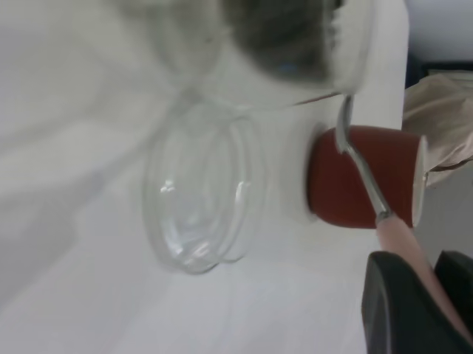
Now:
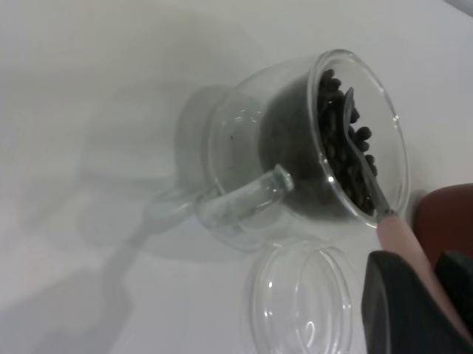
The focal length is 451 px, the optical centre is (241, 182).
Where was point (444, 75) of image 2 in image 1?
[367, 28]
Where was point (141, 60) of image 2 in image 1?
out of view
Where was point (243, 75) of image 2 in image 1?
out of view
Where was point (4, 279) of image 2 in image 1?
out of view
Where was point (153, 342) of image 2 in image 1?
[16, 146]
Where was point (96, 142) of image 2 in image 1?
out of view
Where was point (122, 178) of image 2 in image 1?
out of view
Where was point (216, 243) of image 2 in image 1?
[128, 64]
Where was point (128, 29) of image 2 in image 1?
out of view
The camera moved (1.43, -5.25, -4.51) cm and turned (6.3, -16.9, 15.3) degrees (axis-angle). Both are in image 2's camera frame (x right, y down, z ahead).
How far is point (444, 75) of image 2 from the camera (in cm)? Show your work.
Match in image 1: (367, 28)
Lens distortion: small
Corrected for the turn = (367, 28) rotated by (-6.3, 16.9, -15.3) degrees = (473, 18)
Parallax in y = 18 - 75 = -57 px
Pixels from centre = 18 - 182 = -164 px
Depth = (focal length · move down - pixels from centre · move ahead) / parallax = (451 · (-5.25) - (-164) · (-4.51)) / (-57) = (-2367.75 - 739.64) / (-57) = -3107.39 / (-57) = 54.5 cm
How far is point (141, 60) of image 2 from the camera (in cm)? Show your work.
Match in image 1: out of view, so can't triangulate
Depth ≈ 22.6 cm
